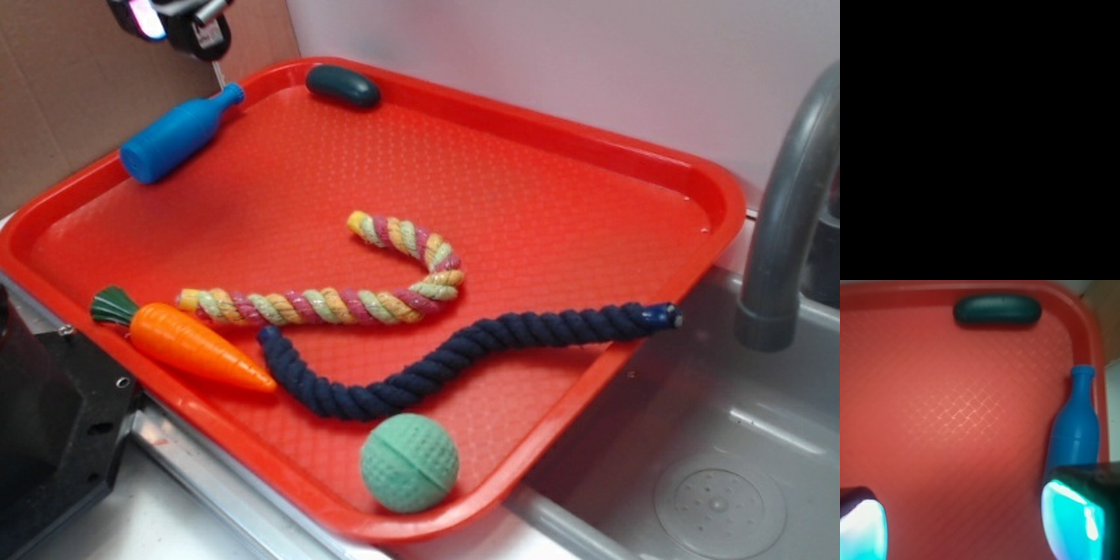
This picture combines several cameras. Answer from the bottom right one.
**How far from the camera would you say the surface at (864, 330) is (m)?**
0.199 m

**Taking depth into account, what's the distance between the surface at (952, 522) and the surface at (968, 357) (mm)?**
150 mm

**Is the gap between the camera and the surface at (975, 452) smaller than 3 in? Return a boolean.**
false

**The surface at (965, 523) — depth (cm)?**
18.1 cm

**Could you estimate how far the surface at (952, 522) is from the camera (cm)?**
18.0 cm

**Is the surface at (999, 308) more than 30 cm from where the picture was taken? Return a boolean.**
false

